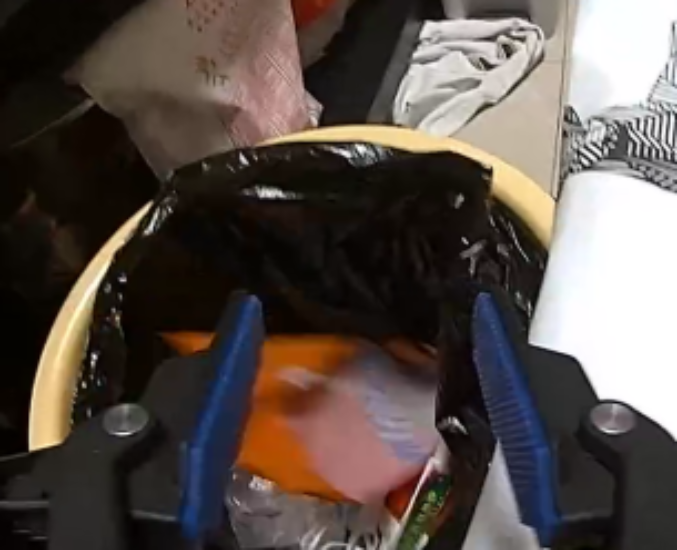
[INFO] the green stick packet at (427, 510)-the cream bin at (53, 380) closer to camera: The cream bin
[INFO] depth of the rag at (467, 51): 76.2cm
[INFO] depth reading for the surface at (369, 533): 41.8cm
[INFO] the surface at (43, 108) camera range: 35.9cm
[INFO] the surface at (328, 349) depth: 43.1cm
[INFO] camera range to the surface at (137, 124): 41.6cm
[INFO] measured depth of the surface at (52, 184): 42.4cm
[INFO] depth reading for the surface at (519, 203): 27.2cm
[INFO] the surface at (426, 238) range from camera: 30.9cm
